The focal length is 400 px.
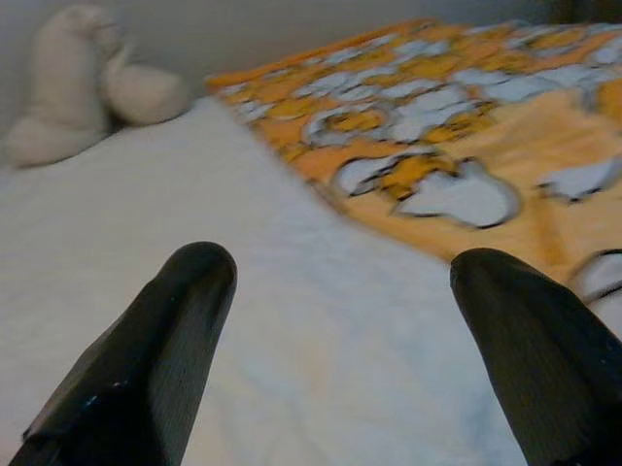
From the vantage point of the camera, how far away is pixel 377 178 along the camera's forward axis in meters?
0.52

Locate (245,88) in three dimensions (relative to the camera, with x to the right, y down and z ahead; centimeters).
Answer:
(-19.0, -40.1, 108.9)

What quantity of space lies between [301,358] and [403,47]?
1.00 meters

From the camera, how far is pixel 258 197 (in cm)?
57.8

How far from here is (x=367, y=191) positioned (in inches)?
19.69

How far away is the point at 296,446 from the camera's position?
0.911ft

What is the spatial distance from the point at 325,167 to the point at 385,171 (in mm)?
99

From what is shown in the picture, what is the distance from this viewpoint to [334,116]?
0.75m

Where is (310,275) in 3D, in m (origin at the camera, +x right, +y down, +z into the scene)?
(-0.004, 0.042, 0.414)

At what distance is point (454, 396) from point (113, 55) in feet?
3.55

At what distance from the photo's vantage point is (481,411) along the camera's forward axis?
27.6cm

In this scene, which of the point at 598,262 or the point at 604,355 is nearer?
the point at 604,355

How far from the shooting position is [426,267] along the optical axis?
38.2 centimetres

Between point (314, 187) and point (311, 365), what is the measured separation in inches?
11.43

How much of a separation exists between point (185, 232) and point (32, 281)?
8.16 inches

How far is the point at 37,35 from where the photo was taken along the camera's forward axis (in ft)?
3.10

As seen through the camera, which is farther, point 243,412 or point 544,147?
point 544,147

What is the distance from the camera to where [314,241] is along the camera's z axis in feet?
1.51

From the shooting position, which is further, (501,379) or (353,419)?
(353,419)

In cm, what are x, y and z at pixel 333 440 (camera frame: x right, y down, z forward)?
(1.3, 14.3, 27.6)

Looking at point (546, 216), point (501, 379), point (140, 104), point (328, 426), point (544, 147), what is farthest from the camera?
point (140, 104)

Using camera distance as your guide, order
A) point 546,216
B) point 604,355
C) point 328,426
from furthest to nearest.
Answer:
point 546,216, point 328,426, point 604,355

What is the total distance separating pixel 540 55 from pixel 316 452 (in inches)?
33.47
